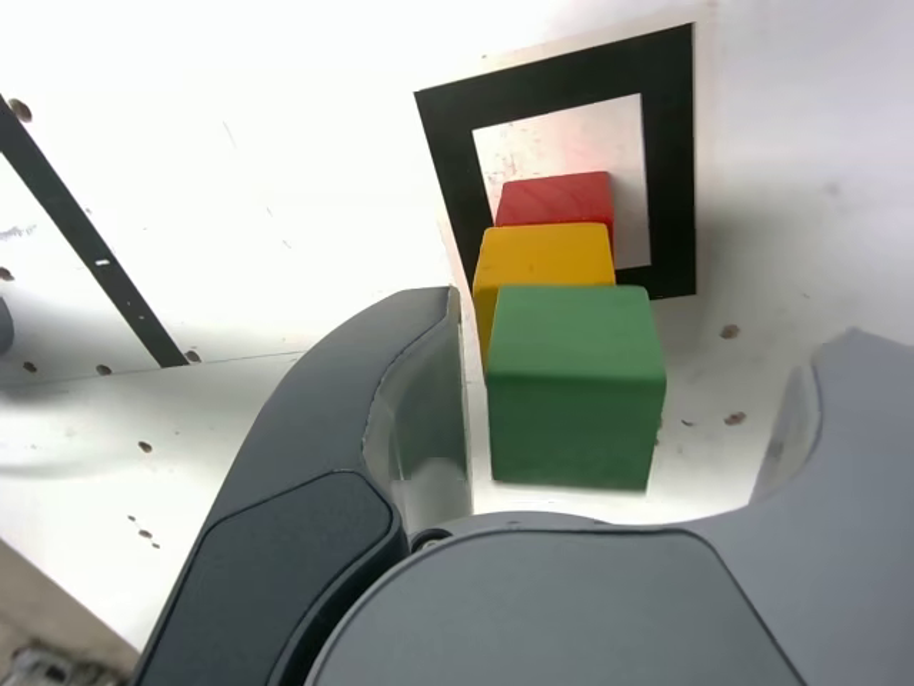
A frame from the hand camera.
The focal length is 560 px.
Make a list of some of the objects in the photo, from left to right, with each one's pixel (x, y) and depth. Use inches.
yellow block: [570, 253]; 6.6 in
red block: [579, 197]; 7.8 in

